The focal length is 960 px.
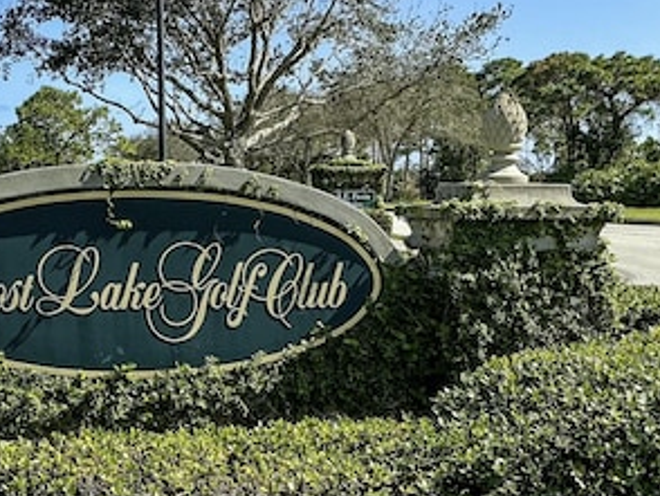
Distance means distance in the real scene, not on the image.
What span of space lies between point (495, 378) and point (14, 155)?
34.9 meters

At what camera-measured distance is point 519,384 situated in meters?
4.57

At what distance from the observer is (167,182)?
5424 millimetres

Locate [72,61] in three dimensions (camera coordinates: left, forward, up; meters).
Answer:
(7.07, 25.88, 5.16)

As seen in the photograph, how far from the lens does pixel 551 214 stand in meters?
5.70

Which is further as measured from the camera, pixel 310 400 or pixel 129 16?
pixel 129 16

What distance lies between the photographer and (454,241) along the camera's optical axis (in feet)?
18.5

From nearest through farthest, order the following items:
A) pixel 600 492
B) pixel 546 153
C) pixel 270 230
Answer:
pixel 600 492 → pixel 270 230 → pixel 546 153

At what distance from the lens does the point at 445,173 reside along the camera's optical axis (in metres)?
57.6

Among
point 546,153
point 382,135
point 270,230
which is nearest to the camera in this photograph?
point 270,230

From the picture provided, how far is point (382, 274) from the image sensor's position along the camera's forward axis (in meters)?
5.86

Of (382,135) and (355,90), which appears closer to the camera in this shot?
(355,90)

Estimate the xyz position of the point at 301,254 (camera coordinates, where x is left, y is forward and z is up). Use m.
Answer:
(0.17, 5.70, -0.04)

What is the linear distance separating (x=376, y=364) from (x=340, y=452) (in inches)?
64.9

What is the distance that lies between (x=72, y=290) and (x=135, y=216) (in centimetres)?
56

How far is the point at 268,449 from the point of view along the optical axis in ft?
13.8

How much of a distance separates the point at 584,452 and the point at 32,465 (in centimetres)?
216

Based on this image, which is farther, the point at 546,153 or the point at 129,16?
the point at 546,153

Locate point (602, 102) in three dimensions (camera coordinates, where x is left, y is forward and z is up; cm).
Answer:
(-1575, 5986, 855)

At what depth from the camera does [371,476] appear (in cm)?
380

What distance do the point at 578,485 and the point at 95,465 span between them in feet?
6.16

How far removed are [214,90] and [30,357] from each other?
21.6 meters

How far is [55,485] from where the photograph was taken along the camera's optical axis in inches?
140
